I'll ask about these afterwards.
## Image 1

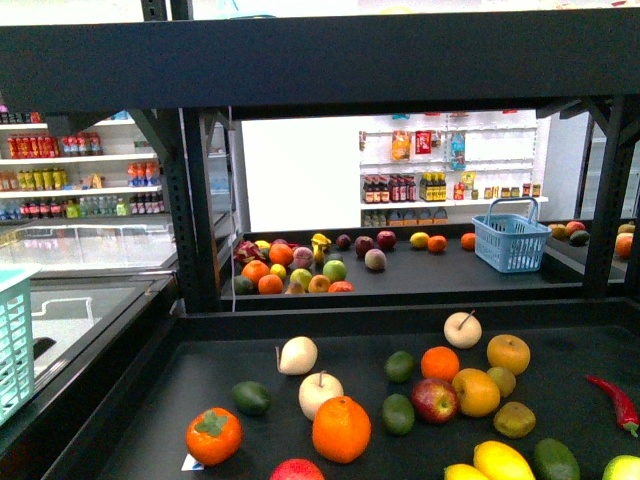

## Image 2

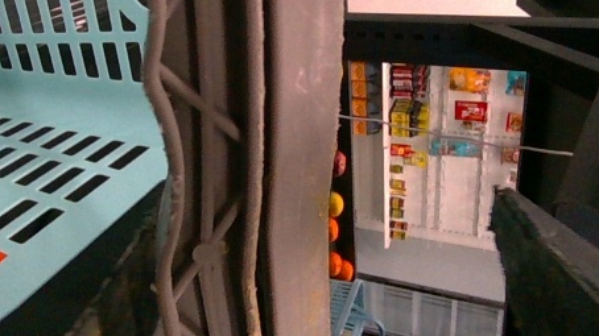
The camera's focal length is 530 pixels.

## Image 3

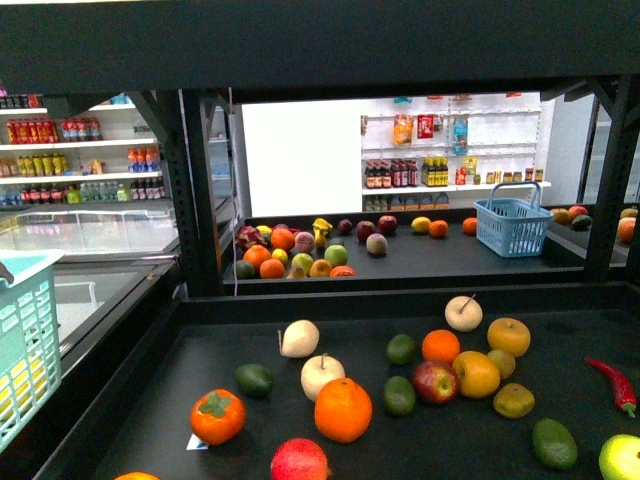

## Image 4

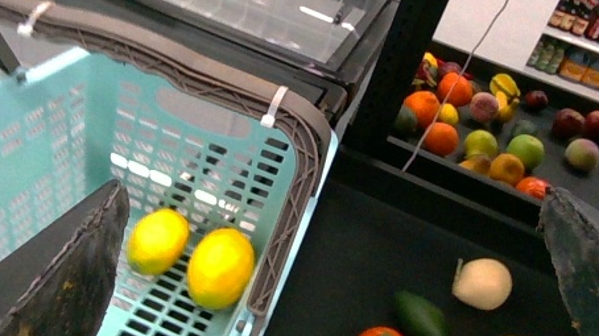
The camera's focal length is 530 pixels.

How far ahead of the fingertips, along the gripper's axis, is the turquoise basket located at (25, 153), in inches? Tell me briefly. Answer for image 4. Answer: About 11.9 inches along the axis.
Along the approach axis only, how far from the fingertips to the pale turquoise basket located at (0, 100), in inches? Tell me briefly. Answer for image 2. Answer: Approximately 7.8 inches.
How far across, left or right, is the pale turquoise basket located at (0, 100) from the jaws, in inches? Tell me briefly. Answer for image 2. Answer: Should be 7.3 inches to the left.
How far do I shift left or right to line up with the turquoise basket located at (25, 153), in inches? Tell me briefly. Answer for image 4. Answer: Should be 9.6 inches to the left.
